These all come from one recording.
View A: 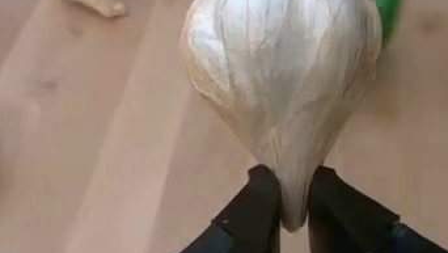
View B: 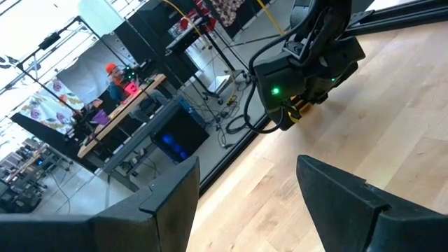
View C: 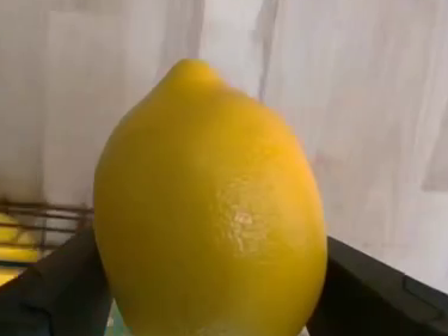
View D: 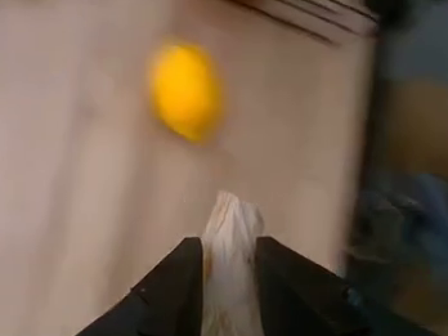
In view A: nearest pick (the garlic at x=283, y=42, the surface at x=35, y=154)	garlic at x=283, y=42
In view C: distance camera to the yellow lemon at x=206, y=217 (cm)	7
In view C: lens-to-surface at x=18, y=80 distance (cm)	22
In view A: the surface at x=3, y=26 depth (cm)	34
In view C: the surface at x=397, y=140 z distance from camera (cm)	30
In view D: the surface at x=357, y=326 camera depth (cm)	6
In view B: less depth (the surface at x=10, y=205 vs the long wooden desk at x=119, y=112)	long wooden desk at x=119, y=112
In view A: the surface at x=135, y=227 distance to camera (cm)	26
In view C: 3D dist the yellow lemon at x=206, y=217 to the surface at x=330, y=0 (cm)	23
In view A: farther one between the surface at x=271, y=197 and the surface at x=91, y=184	surface at x=91, y=184
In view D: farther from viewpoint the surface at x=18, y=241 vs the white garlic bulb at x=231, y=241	surface at x=18, y=241
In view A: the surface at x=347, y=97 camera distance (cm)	10
